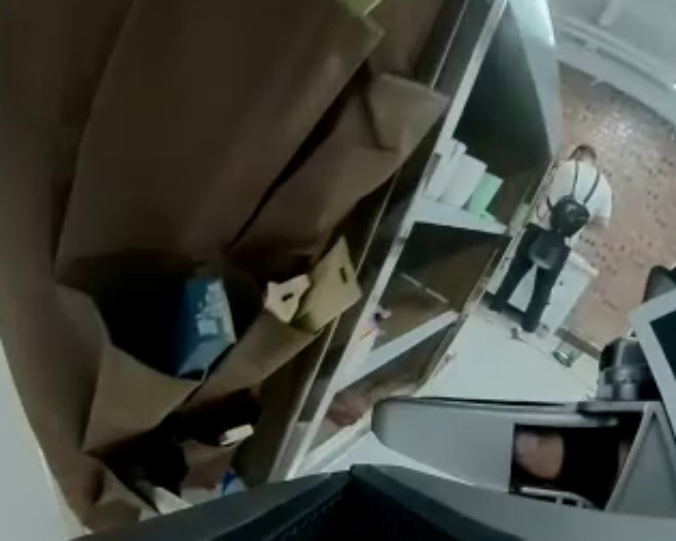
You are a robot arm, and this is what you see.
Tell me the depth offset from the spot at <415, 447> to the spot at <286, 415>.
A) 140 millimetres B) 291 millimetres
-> B) 291 millimetres
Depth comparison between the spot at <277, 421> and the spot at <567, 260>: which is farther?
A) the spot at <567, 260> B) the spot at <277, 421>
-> A) the spot at <567, 260>
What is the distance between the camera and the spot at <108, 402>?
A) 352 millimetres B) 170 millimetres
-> B) 170 millimetres
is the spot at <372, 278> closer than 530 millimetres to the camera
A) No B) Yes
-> B) Yes
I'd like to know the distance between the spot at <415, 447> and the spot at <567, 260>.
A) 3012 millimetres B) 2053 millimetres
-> A) 3012 millimetres
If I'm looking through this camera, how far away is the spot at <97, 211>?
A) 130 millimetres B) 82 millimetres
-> A) 130 millimetres
